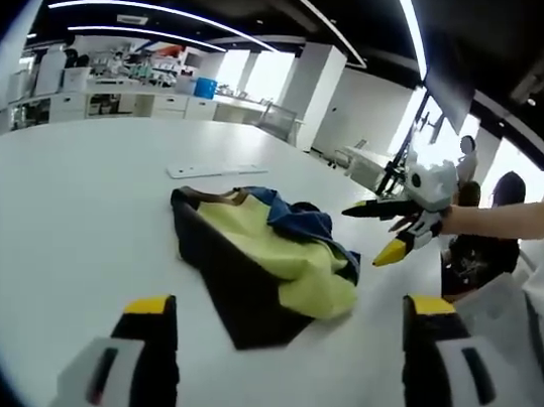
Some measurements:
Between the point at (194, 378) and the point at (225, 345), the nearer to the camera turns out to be the point at (194, 378).
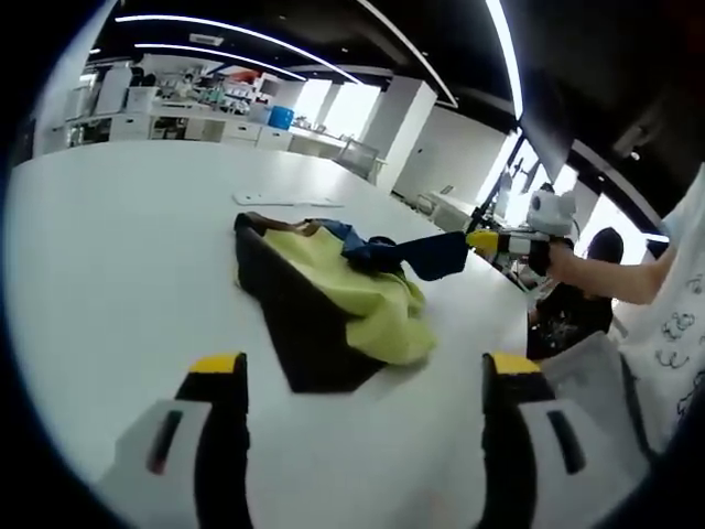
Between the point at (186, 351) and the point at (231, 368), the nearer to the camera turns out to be the point at (231, 368).
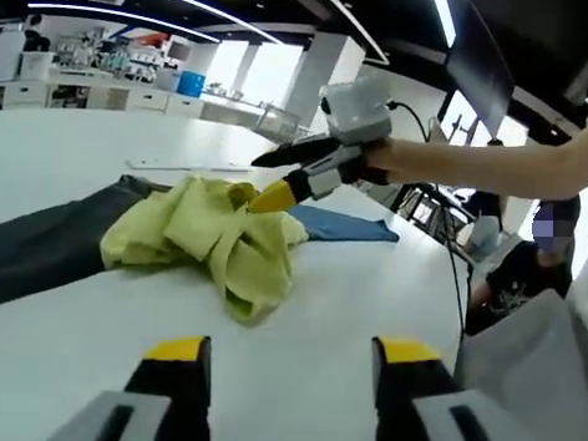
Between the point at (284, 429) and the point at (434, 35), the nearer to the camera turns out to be the point at (284, 429).
